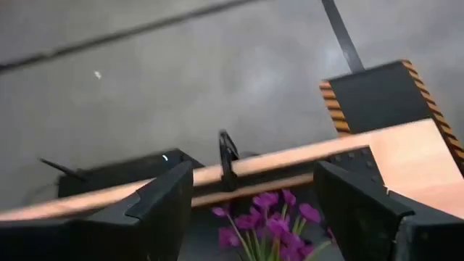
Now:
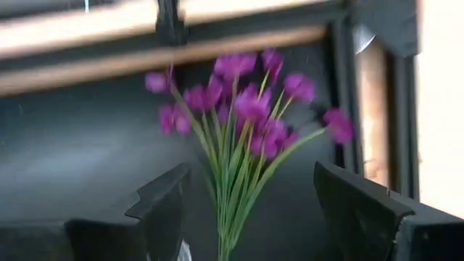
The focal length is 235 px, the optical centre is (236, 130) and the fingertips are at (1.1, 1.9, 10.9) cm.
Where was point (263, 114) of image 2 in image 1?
[285, 230]
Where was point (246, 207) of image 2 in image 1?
out of view
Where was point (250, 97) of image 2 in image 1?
[276, 219]
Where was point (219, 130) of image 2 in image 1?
[257, 243]
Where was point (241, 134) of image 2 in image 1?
[273, 245]
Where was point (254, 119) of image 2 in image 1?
[279, 234]
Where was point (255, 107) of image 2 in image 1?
[279, 225]
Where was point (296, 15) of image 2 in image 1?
[299, 169]
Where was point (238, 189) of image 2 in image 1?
out of view
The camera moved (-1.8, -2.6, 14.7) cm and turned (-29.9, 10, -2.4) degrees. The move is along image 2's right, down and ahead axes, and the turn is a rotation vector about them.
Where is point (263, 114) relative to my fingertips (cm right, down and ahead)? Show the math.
In image 1: (285, 230)
Lens distortion: small
With the camera's turn undone = (285, 230) rotated by (29.9, -10, 2.4) degrees = (239, 102)
Shift in x = 239 - 263 = -24 px
Pixels from centre = 239 - 236 = 3 px
Depth = (focal length * move right - pixels from centre * move ahead) / shift = (235 * (-1.8) - 3 * 14.7) / (-24) = (-423 - 44.1) / (-24) = -467.1 / (-24) = 19.5 cm
Right of the camera = (x - centre x) * depth / focal length = (263 - 236) * 19.5 / 235 = 2.2 cm
Down from the camera = (y - centre y) * depth / focal length = (114 - 130) * 19.5 / 235 = -1.3 cm
Offset = (right, down, depth) - fingertips = (2.2, -1.3, 19.5) - (1.1, 1.9, 10.9) = (1.1, -3.2, 8.6) cm
Would closing now pinch that exact spot? no
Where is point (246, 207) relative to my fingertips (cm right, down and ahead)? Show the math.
In image 1: out of view, so can't triangulate
Estimated depth: about 24.0 cm
Right of the camera = (x - centre x) * depth / focal length = (246 - 236) * 24.0 / 235 = 1.0 cm
Down from the camera = (y - centre y) * depth / focal length = (207 - 130) * 24.0 / 235 = 7.9 cm
Offset = (right, down, depth) - fingertips = (1.0, 7.9, 24.0) - (1.1, 1.9, 10.9) = (-0.1, 6.0, 13.1) cm
Would closing now pinch that exact spot? no
